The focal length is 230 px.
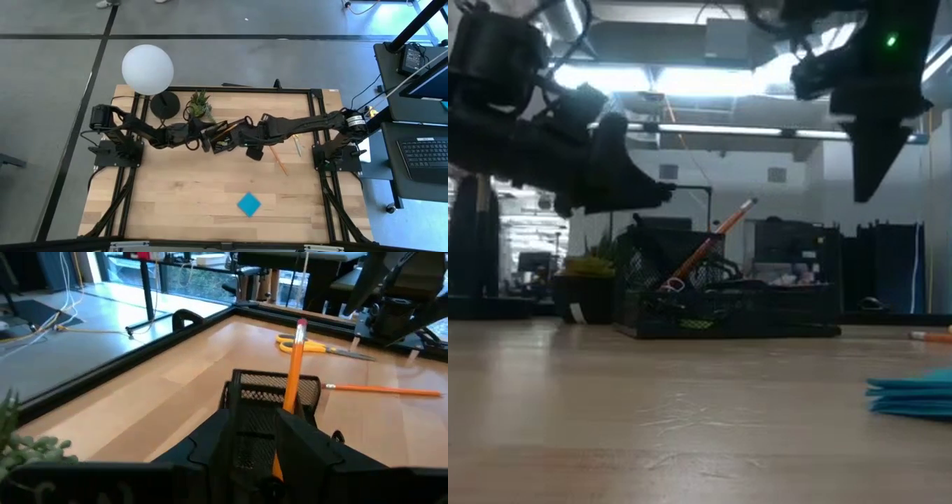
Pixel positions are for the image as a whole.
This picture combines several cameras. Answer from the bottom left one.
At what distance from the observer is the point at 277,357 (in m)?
0.427

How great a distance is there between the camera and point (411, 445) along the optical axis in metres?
0.256

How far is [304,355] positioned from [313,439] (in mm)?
394

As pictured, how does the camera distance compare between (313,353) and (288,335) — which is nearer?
(313,353)

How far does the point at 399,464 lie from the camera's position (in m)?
0.233

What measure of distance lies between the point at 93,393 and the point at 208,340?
0.804ft

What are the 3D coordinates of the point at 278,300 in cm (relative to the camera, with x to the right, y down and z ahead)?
(63.9, -98.0, 276.7)

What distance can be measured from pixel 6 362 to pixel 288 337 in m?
2.459

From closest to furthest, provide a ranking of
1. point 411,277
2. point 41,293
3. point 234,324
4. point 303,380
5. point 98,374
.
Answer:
1. point 303,380
2. point 98,374
3. point 411,277
4. point 234,324
5. point 41,293

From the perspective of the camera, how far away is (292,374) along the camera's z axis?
0.163 metres

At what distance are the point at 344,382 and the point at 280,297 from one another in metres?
2.651

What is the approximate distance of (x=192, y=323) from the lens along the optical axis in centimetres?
51.8

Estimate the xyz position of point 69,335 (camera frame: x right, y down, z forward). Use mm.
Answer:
(-1711, -501, 2457)

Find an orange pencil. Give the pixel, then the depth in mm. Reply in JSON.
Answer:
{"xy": [294, 365], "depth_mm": 163}

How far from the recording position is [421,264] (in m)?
0.391

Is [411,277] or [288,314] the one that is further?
[288,314]

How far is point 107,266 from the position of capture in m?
4.104

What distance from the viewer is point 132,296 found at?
3.728m
